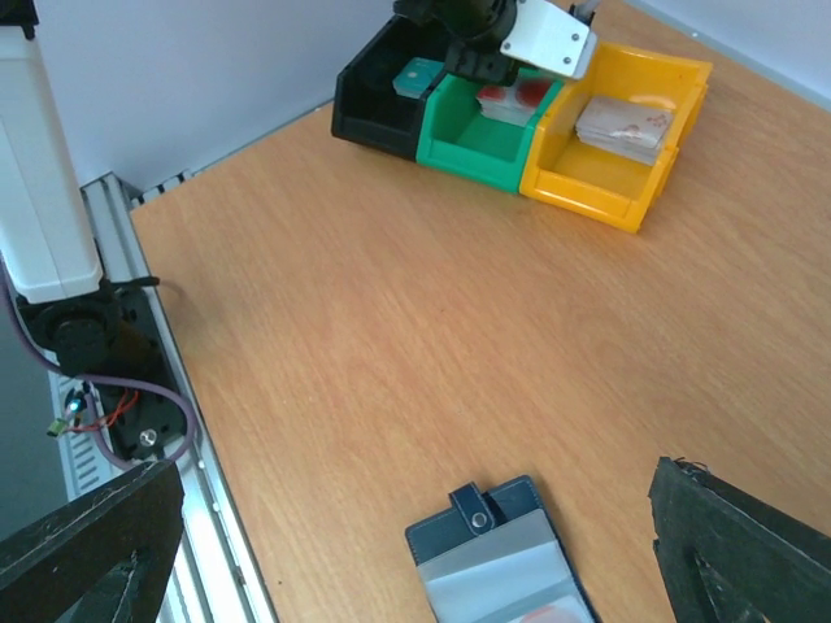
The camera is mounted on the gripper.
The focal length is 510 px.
### Which side edge of the image is the yellow plastic bin located at [564, 161] not close to, left or right?
Left.

### If I flick the yellow plastic bin located at [564, 161] sideways toward whichever left-or-right border of the image is closest, does it go left or right?
Right.

